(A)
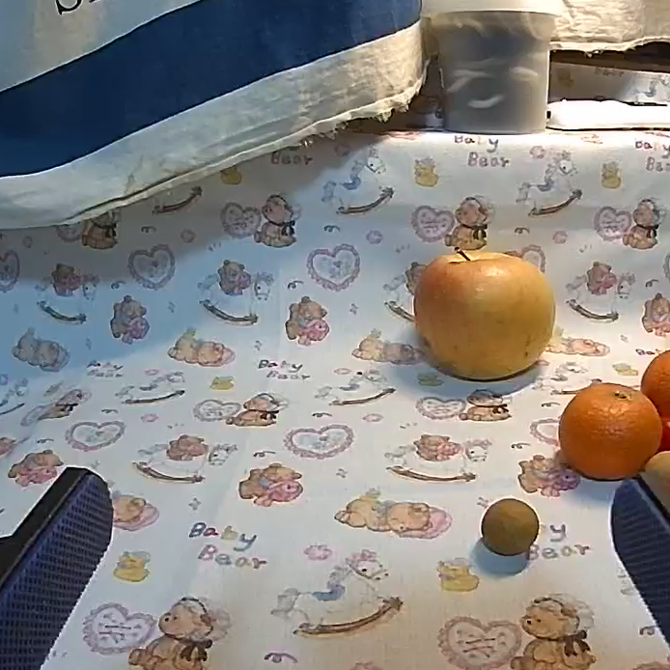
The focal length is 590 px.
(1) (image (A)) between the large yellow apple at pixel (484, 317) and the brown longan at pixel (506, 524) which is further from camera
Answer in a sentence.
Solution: For the large yellow apple at pixel (484, 317) versus the brown longan at pixel (506, 524), the deeper object is the large yellow apple.
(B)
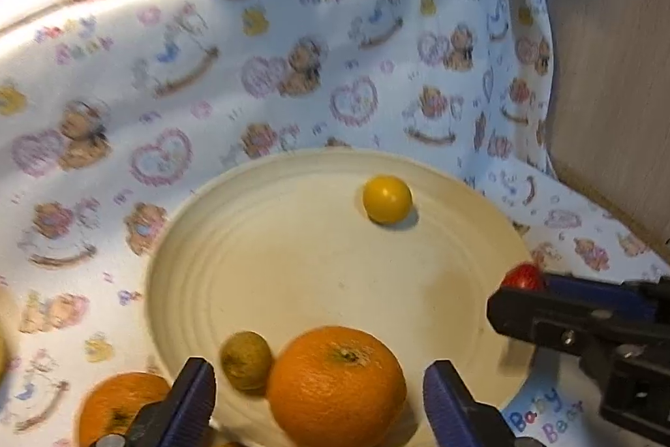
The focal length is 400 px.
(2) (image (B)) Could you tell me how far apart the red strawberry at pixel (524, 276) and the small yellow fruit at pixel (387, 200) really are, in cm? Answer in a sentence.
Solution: A string stretched from the red strawberry at pixel (524, 276) to the small yellow fruit at pixel (387, 200) would measure 10.4cm.
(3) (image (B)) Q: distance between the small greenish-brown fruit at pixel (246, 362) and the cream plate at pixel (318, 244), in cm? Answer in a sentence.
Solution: The small greenish-brown fruit at pixel (246, 362) and the cream plate at pixel (318, 244) sit about 9.2cm from each other.
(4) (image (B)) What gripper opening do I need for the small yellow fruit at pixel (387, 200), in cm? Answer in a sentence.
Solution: The real width of the small yellow fruit at pixel (387, 200) is roughly 3.0cm.
